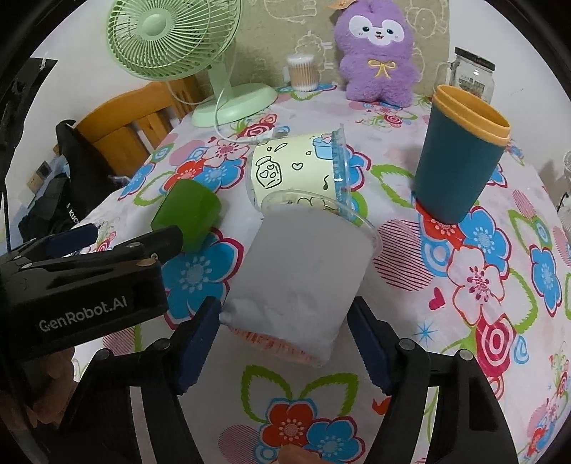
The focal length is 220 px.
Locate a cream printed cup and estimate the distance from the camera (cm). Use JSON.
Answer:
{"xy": [296, 170], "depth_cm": 13.7}

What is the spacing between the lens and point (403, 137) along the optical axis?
23.3 cm

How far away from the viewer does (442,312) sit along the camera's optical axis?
123mm

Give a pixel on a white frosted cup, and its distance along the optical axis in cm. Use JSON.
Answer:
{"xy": [303, 275], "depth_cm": 9.8}

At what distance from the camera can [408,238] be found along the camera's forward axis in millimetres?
160

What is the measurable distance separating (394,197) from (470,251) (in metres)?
0.09

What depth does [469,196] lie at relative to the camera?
0.411 ft

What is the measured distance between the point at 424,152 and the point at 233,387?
231 mm

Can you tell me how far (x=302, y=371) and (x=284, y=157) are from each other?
0.14m

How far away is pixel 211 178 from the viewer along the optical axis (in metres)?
0.24

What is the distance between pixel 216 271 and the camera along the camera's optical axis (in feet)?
0.57

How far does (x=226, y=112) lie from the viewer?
31.6 centimetres

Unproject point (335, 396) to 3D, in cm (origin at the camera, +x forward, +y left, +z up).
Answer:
(11.2, -3.3, -9.7)

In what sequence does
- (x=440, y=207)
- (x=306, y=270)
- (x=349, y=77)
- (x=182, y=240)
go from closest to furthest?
(x=306, y=270) → (x=182, y=240) → (x=440, y=207) → (x=349, y=77)

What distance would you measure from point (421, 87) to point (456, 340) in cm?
46.6

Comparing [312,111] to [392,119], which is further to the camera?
[312,111]

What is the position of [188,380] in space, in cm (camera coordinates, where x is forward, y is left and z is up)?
(6.5, 3.6, -5.1)

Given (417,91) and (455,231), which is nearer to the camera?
(455,231)

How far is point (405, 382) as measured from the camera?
0.05 meters
